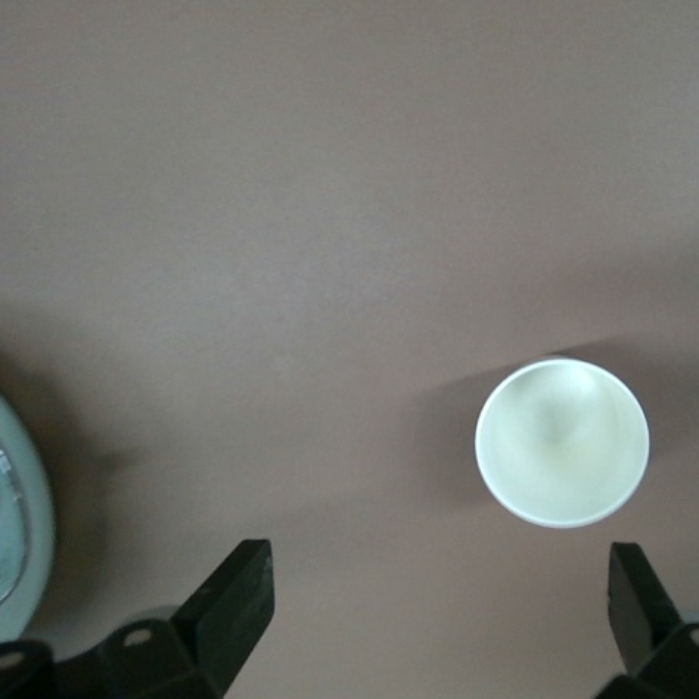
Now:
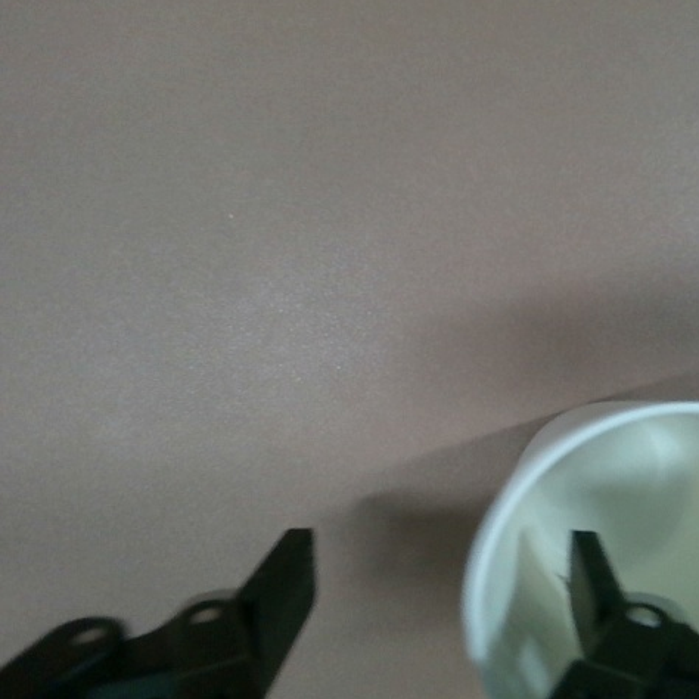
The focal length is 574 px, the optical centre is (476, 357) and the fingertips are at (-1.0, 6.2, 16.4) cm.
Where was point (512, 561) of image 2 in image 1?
[490, 438]
